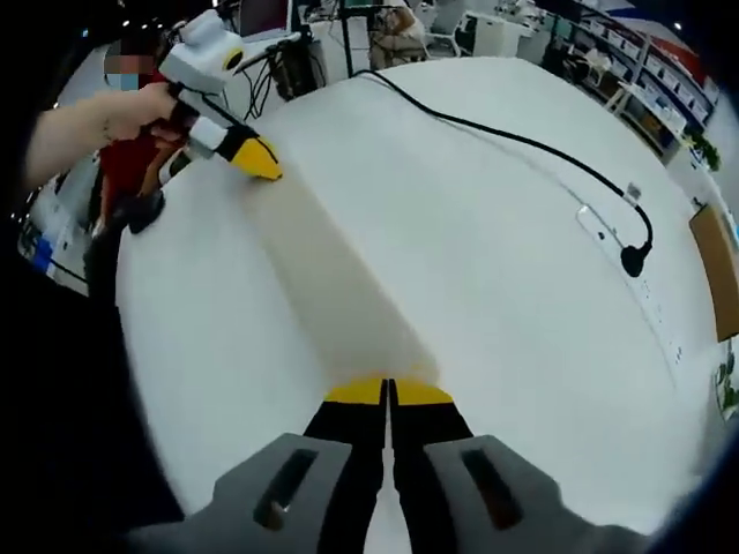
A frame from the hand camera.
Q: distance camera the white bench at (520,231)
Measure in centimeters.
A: 19.6
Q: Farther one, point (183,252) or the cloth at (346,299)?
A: point (183,252)
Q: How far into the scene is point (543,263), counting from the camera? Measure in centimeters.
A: 18.1
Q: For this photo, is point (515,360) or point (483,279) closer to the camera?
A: point (515,360)
